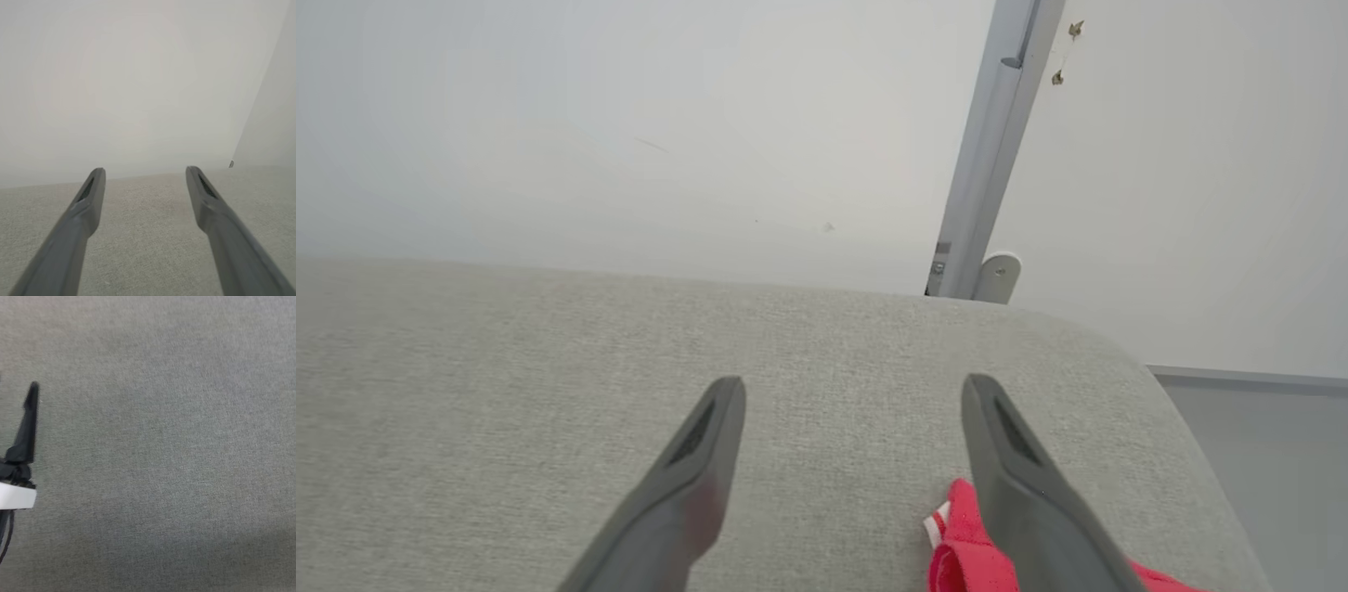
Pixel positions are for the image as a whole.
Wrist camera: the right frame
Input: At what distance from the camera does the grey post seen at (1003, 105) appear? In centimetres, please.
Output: 43.0 centimetres
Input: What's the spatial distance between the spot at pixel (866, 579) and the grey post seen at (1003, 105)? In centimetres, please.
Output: 36.7 centimetres
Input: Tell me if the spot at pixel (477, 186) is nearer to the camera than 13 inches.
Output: no
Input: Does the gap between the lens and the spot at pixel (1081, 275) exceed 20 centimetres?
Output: yes
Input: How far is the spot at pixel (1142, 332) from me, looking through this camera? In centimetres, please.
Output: 61.7 centimetres
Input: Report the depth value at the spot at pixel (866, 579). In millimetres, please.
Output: 207 millimetres
